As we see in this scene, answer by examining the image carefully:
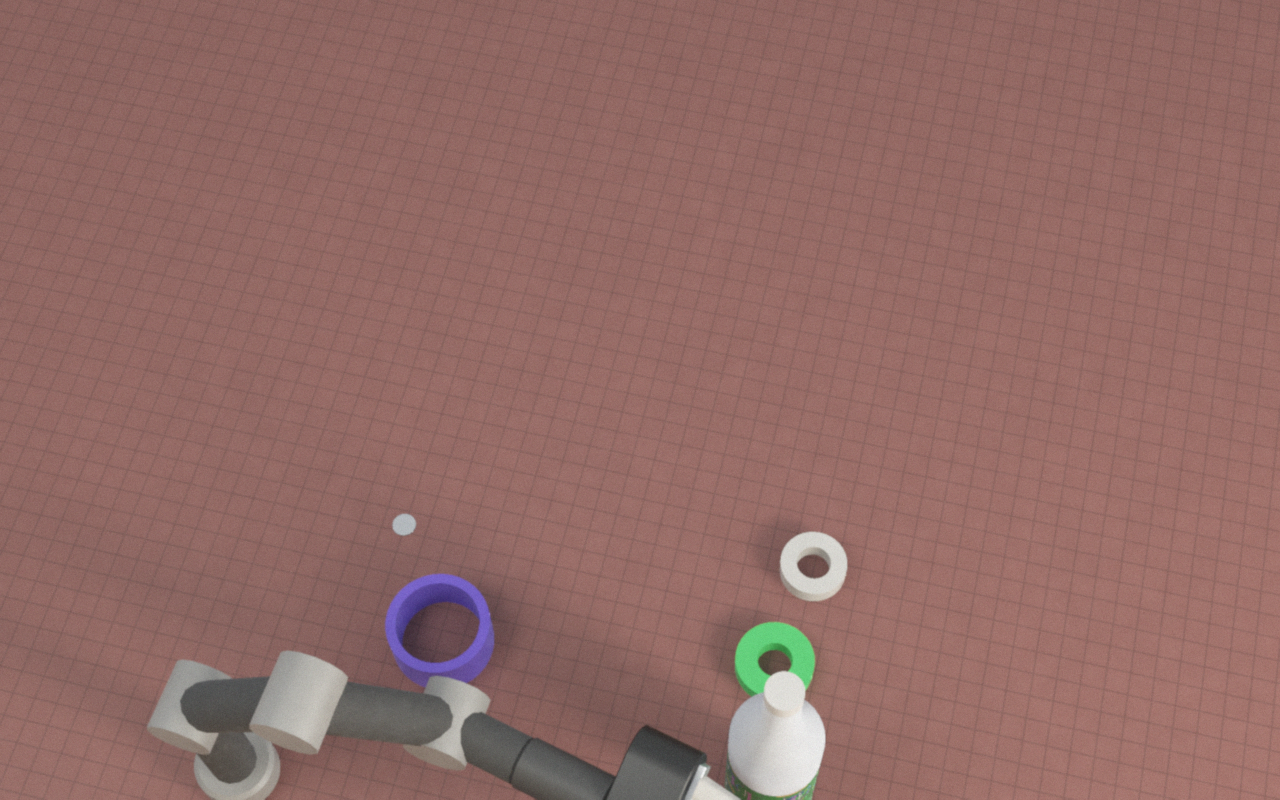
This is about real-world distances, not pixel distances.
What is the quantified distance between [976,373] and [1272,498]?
0.30 meters

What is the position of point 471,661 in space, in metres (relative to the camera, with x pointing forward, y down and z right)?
(1.665, 0.233, -0.150)

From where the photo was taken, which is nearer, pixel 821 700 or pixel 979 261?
pixel 821 700

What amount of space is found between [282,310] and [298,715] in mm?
634

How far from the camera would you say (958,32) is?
2024 millimetres

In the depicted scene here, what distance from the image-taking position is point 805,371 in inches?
72.40

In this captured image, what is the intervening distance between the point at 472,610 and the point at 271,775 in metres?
0.23

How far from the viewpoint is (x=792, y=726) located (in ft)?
4.64

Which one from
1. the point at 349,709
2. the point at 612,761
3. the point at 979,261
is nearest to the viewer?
the point at 349,709

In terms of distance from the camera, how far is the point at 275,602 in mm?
1738

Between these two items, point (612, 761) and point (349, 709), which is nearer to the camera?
point (349, 709)

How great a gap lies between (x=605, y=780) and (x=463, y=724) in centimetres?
12.3

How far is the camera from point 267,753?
1637mm

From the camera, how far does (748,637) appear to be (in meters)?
1.70

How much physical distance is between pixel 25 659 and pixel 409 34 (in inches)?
30.61

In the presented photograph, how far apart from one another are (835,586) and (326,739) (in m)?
0.48

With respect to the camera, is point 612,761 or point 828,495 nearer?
point 612,761

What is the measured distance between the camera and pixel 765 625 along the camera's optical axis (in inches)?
66.92

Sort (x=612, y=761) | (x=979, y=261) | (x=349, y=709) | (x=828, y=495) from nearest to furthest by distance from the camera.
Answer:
(x=349, y=709), (x=612, y=761), (x=828, y=495), (x=979, y=261)

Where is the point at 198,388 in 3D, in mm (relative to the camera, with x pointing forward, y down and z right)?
(1841, -11, -435)

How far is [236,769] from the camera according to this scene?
1.60 meters

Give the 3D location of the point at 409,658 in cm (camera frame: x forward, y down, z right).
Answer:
(166.1, 23.0, -20.5)

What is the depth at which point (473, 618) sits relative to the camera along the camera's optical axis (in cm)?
172.8
